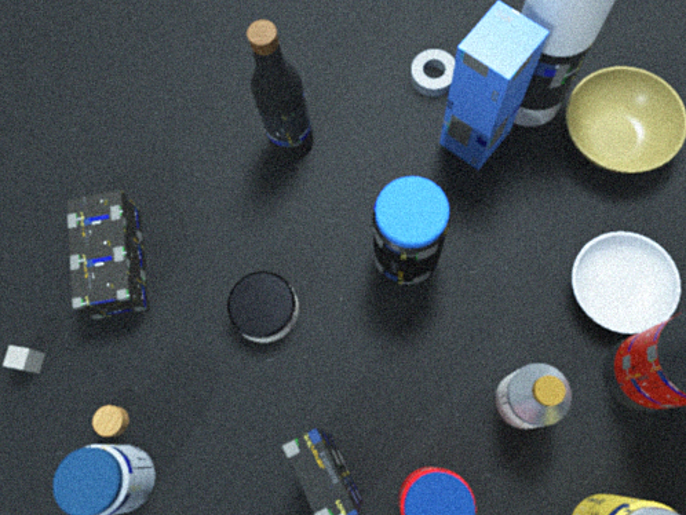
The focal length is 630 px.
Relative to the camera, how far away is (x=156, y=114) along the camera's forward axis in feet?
2.938

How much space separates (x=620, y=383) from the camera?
27.71 inches

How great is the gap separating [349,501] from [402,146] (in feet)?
1.599

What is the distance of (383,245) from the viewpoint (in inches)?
27.21

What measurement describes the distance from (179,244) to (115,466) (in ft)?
0.984

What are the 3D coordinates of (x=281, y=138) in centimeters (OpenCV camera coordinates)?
(-7.8, -15.1, 80.3)

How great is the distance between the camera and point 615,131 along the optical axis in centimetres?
84.3

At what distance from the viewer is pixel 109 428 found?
746 mm

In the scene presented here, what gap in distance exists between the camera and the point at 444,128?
0.815 metres

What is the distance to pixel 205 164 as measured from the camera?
2.847 ft

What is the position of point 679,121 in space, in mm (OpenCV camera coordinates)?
(428, -172, 801)

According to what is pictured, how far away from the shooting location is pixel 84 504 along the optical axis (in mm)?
639

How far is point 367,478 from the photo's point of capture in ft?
2.399

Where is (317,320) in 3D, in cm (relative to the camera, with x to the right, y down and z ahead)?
(-3.2, 7.9, 79.2)

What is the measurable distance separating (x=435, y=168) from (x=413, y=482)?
1.357ft
